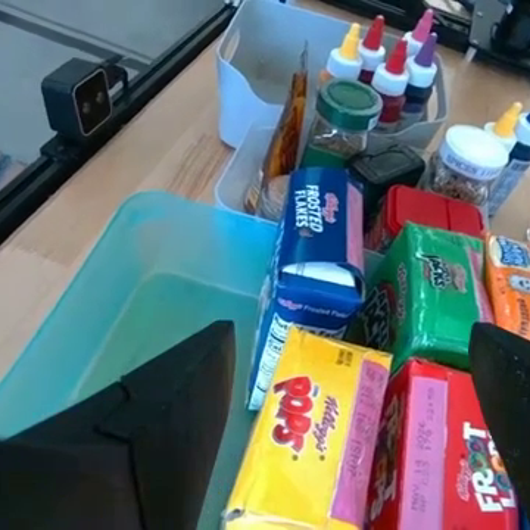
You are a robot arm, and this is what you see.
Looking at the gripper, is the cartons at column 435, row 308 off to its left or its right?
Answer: right
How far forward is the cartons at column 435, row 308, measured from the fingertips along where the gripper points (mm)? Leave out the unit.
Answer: 85
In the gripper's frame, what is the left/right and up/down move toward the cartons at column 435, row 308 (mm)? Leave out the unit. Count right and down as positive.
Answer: 40, 33
